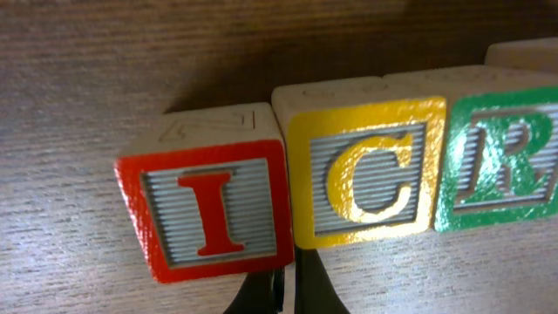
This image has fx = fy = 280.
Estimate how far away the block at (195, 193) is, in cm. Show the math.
True size ≈ 3.0 cm
Endpoints: (126, 203), (287, 182)
Size in pixels = √((287 - 126)² + (203 - 182)²) = 162 px
Distance = focal length · true size / size in pixels = 280 · 3.0 / 162 = 5.2 cm
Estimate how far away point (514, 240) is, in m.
0.107
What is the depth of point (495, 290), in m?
0.117
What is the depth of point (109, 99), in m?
0.073
